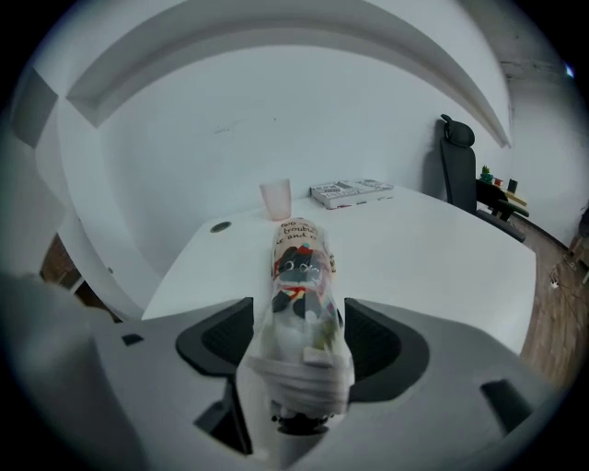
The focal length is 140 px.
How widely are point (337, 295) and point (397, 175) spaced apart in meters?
0.703

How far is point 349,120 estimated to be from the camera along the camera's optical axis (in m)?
0.417

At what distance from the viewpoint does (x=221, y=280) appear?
211mm

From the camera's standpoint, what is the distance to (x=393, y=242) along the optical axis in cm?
22.6

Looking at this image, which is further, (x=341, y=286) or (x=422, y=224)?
(x=422, y=224)

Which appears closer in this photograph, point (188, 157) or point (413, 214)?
point (413, 214)

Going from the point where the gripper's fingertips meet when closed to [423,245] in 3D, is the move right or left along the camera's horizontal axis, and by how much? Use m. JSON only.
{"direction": "right", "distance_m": 0.243}

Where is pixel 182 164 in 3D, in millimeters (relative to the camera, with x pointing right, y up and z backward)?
(-388, 234, -371)

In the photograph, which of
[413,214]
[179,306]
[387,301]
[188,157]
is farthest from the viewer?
[188,157]

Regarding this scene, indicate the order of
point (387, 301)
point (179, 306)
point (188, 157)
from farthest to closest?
point (188, 157) → point (179, 306) → point (387, 301)

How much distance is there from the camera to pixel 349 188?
0.431m

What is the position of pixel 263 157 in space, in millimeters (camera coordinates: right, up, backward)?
(-108, 252, -431)

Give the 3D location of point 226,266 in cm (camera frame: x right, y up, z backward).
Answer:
(-12.9, -6.4, -24.1)

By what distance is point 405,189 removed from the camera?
0.448 m

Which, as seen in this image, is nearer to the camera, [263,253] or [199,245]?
[263,253]

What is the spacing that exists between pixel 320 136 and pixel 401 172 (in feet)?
1.519

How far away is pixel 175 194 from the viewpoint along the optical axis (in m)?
0.409

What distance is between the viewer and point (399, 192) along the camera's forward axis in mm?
430

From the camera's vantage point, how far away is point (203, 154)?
376mm

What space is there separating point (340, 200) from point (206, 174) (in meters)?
0.449

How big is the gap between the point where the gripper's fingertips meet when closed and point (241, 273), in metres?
0.143

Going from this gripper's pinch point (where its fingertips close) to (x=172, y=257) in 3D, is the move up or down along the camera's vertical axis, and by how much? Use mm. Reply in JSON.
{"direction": "down", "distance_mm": 62}

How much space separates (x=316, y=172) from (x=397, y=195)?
30.2cm

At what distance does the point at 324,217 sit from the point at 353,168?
1.053ft

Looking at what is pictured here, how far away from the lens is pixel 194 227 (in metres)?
0.482

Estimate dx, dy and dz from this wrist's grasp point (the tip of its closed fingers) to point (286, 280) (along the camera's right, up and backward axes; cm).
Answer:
(0.0, 1.3, -0.4)

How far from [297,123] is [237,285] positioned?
1.642ft
